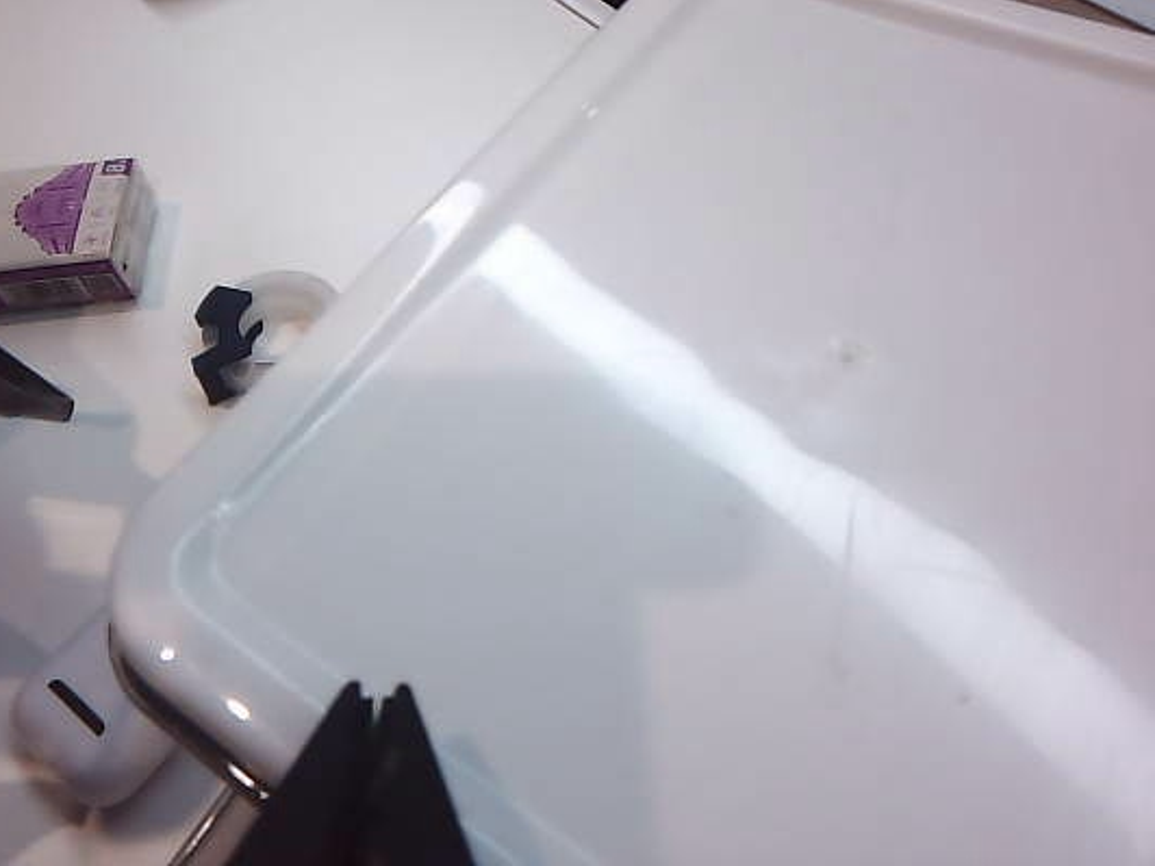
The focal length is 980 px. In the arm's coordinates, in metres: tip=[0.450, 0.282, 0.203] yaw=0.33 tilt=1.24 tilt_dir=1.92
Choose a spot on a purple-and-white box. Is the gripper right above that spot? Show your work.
Purple-and-white box: pixel (42, 237)
Going straight down, the gripper lands at: (395, 762)
Gap right in the picture ≈ -0.159 m
Gap up in the picture ≈ 0.220 m
Picture right, in the arm's axes = (cos(yaw), sin(yaw)) = (cos(0.33), sin(0.33)) = (0.946, 0.324)
Picture up, in the arm's axes = (-sin(yaw), cos(yaw)) = (-0.324, 0.946)
Move = gap right × picture right + gap up × picture up = -0.159 × (0.946, 0.324) + 0.220 × (-0.324, 0.946) = (-0.222, 0.157) m
New position = tip + move = (0.450, 0.282) + (-0.222, 0.157) = (0.228, 0.439) m
Distance to move = √((-0.222)² + 0.157²) = 0.272 m
Lined up (within 0.02 m)? 0.272 ≥ 0.02, so no
